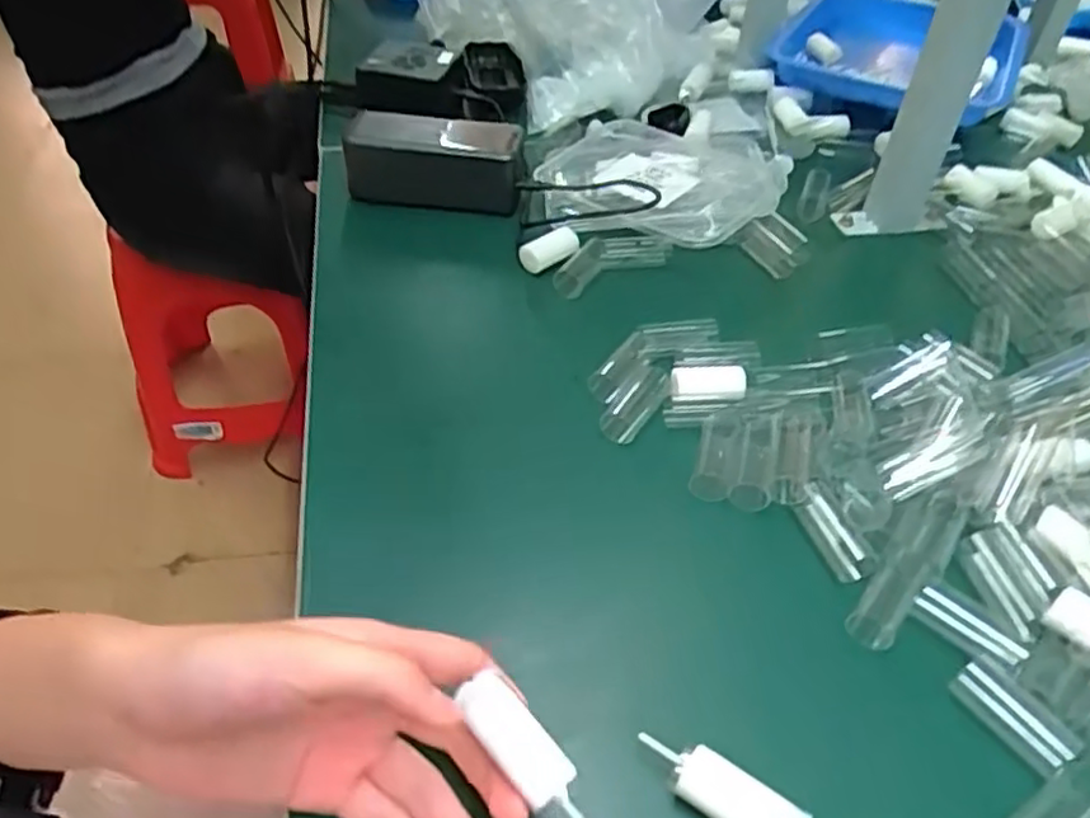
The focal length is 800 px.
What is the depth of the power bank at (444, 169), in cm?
60.5
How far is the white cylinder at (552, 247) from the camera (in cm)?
56.1
